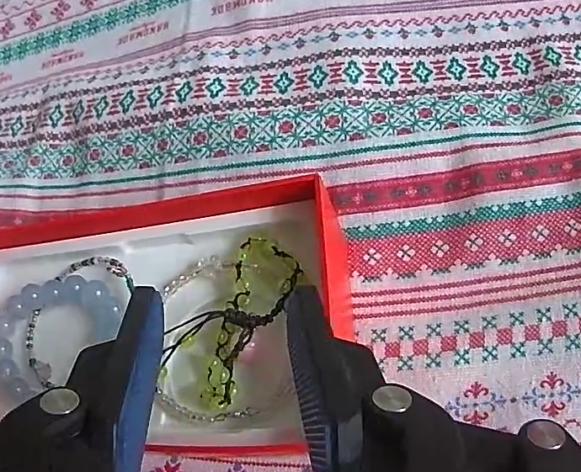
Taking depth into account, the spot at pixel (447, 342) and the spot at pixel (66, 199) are 8.4 inches apart.
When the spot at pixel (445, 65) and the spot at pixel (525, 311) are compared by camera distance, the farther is the spot at pixel (445, 65).
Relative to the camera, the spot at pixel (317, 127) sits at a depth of 9.4 inches.
